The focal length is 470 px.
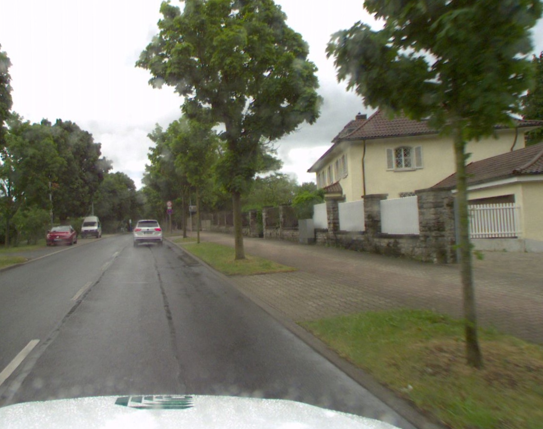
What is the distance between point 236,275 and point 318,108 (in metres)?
5.22

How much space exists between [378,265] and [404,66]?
8060 mm

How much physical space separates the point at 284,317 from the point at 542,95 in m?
57.2

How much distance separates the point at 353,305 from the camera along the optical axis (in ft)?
25.0

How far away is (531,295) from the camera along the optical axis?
7935mm

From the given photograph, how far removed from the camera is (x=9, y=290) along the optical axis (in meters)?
9.06

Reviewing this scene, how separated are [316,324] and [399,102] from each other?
9.42 feet

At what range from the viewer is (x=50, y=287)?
383 inches

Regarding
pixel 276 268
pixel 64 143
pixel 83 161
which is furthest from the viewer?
pixel 83 161

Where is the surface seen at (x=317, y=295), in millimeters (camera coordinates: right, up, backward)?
(701, -1395, -8653)

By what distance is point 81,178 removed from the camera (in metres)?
42.5

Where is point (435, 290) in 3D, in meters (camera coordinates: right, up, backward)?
(2.52, -1.23, -8.72)

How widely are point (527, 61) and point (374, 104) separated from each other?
127 centimetres

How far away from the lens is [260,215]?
33.8 m

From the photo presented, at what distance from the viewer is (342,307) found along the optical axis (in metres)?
7.52

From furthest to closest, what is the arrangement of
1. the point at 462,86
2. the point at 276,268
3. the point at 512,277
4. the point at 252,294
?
the point at 276,268 > the point at 512,277 > the point at 252,294 > the point at 462,86

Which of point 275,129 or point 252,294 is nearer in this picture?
point 252,294

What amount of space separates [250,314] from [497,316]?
3.04m

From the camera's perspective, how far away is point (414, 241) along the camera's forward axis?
47.5ft

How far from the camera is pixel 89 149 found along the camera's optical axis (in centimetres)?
5105

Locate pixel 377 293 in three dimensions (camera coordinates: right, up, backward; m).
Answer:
(1.64, -1.31, -8.62)

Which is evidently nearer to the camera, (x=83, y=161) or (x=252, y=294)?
(x=252, y=294)

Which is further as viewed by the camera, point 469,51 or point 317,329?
point 317,329
